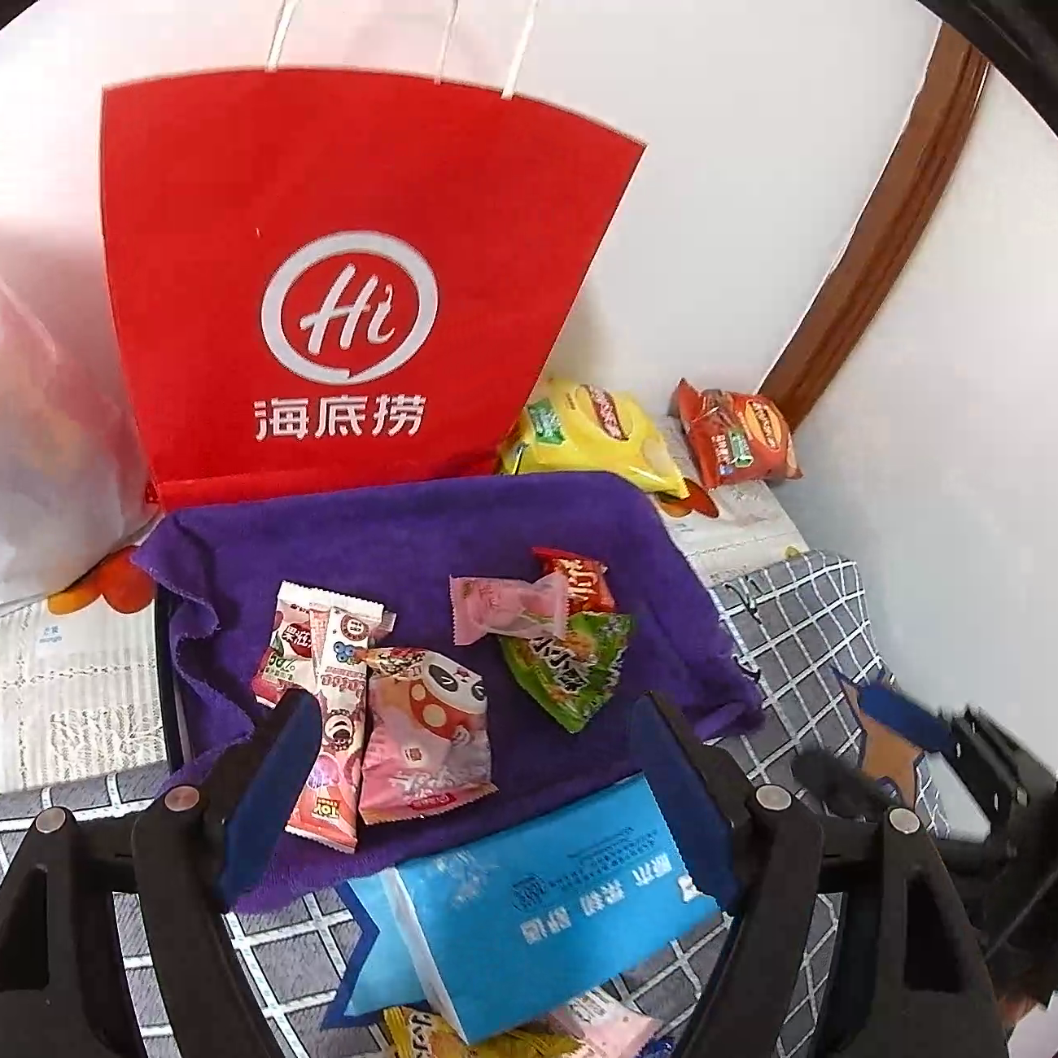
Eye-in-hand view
Operator: Before I do anything, I need to know how wide the pink panda-print pouch at (433, 732) is. A rough figure will do.
Robot: Approximately 6 cm
Operator: So which is further, the pale pink wrapped candy at (505, 607) or the small snack packs at (404, 699)?
Robot: The pale pink wrapped candy
Operator: From the camera, how far is the pink strip packet at (335, 723)? A rough figure will do.
Robot: Approximately 21 cm
Operator: What's the distance from my viewpoint to the red sachet at (580, 578)? A rough figure will do.
Robot: Approximately 32 cm
Operator: camera to the green crinkled packet at (571, 666) distance pls
A rough figure will do.
Robot: Approximately 28 cm
